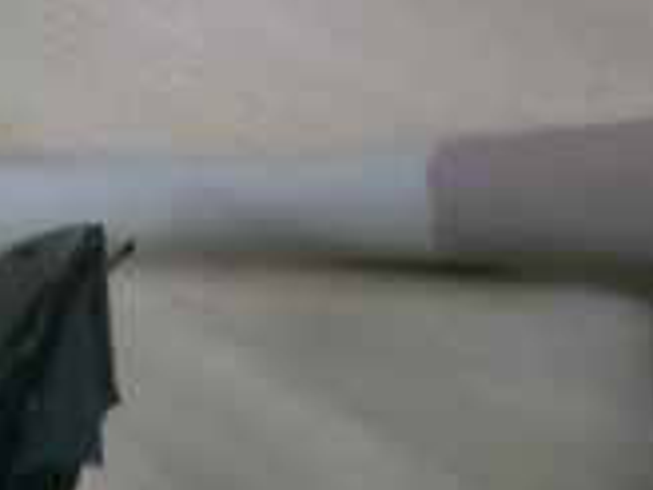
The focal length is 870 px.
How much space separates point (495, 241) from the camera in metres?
0.114

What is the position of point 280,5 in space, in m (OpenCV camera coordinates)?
(-0.007, -0.037, 0.133)

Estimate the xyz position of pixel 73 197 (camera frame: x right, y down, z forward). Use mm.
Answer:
(-38, -7, 128)

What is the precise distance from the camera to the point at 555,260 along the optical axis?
115mm

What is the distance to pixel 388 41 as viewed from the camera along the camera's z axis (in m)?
0.128

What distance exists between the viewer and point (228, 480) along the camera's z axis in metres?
0.123

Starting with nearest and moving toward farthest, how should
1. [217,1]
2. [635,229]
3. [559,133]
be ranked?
1. [635,229]
2. [559,133]
3. [217,1]

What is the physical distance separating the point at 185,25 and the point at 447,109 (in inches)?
1.72

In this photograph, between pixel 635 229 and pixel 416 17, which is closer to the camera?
pixel 635 229

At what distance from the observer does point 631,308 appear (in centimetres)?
11.6

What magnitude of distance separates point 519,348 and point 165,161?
0.189 ft

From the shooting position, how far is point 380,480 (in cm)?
11.9

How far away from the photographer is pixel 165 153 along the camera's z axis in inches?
5.21

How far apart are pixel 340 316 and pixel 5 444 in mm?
60

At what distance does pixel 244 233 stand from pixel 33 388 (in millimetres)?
52

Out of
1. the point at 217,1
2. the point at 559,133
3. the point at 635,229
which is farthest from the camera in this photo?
the point at 217,1

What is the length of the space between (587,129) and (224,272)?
0.055 metres

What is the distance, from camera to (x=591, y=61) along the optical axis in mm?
122

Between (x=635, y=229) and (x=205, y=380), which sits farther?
(x=205, y=380)

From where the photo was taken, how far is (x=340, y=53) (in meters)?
0.129

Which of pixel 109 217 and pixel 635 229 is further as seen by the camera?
pixel 109 217

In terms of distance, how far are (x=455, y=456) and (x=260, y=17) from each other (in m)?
0.071

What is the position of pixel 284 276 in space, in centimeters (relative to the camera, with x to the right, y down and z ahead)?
(-0.6, 0.5, 12.6)
